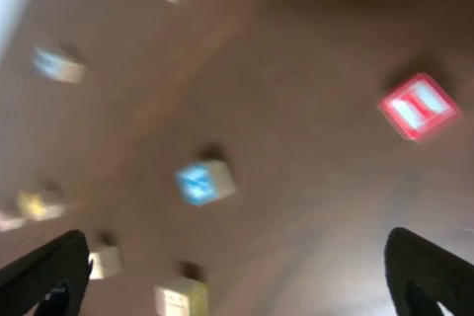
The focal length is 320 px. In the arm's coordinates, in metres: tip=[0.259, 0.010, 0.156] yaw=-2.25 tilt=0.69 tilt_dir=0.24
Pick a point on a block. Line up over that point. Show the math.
Block: at (205, 179)
Spot straight below the gripper: (357, 179)
Error right in the picture ≈ -0.118 m
Error up in the picture ≈ -0.008 m
Picture right, in the arm's axes = (cos(yaw), sin(yaw)) = (cos(-2.25), sin(-2.25)) = (-0.628, -0.778)
Picture up, in the arm's axes = (-sin(yaw), cos(yaw)) = (0.778, -0.628)
Move = error right × picture right + error up × picture up = -0.118 × (-0.628, -0.778) + (-0.008) × (0.778, -0.628) = (0.068, 0.097) m
Goal = tip + move = (0.259, 0.010) + (0.068, 0.097) = (0.327, 0.107) m
Distance to move = √(0.068² + 0.097²) = 0.118 m
Already lined up (within 0.02 m)? 0.118 ≥ 0.02, so no
